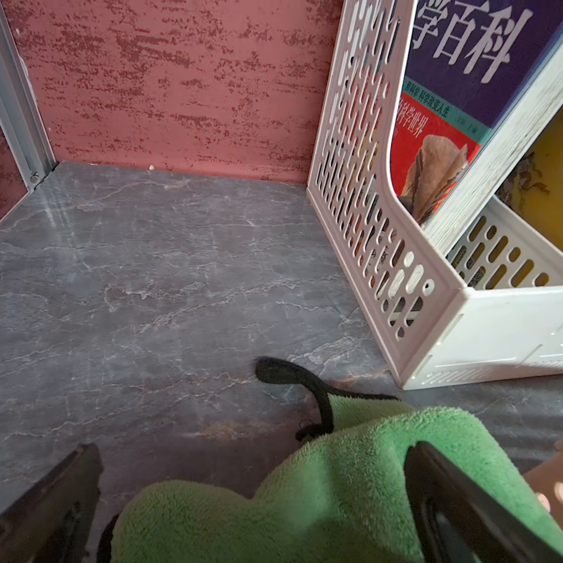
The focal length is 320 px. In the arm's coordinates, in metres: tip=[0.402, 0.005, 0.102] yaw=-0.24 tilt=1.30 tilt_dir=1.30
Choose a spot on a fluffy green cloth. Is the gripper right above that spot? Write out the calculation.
Fluffy green cloth: at (188, 522)
Where the gripper would land: (242, 508)
Offset right in the picture ≈ -0.020 m
Offset up in the picture ≈ -0.005 m
Picture right, in the arm's axes = (cos(yaw), sin(yaw)) = (cos(-0.24), sin(-0.24)) = (0.971, -0.238)
Picture up, in the arm's axes = (-sin(yaw), cos(yaw)) = (0.238, 0.971)
Move = offset right × picture right + offset up × picture up = -0.020 × (0.971, -0.238) + (-0.005) × (0.238, 0.971) = (-0.021, 0.000) m
New position = tip + move = (0.402, 0.005) + (-0.021, 0.000) = (0.381, 0.005) m
Length of the move = √((-0.021)² + 0.000²) = 0.021 m
Lined up (within 0.02 m)? 0.021 ≥ 0.02, so no
